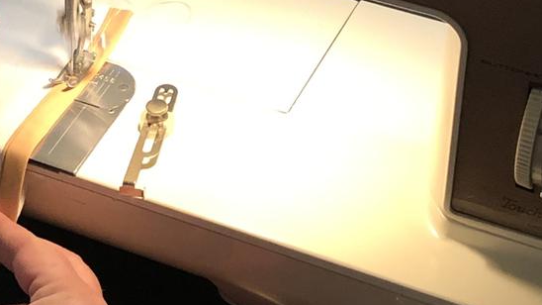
Query: How far is the metal needle plate from where the picture was taken? (Unit: cm)
Result: 71.5
Query: From the camera, how far is point (x=301, y=256)? (Unit: cm)
Result: 66.7
Query: Range to point (x=229, y=33)? (Unit: cm)
Result: 76.7
Query: How far is it from point (x=41, y=124) over to the metal needle plate at (x=86, y=120)? (Unit: cm)
Result: 2.6
Query: Point (x=302, y=116) is how far from the camera? (Unit: cm)
Result: 72.1
Query: please estimate depth for point (x=41, y=124)
(Unit: cm)
Result: 70.1
